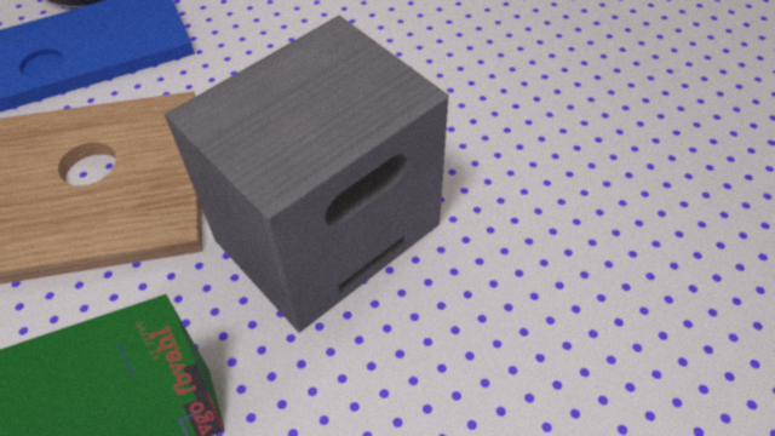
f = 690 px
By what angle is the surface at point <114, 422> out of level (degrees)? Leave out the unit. 67
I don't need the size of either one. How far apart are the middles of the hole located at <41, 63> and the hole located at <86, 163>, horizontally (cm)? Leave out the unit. 9
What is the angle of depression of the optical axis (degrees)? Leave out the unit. 54
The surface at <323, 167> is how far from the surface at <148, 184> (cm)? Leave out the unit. 13
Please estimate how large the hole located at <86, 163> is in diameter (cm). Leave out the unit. 3
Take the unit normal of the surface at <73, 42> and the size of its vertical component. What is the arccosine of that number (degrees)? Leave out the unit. 0
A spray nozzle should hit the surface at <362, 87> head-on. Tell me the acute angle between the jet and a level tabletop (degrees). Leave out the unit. 90
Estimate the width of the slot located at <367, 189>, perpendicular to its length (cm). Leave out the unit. 2
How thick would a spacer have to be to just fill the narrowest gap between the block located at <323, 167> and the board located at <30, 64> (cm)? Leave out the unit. 12
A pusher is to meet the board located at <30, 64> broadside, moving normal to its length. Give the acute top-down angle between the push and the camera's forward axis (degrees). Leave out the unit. 24
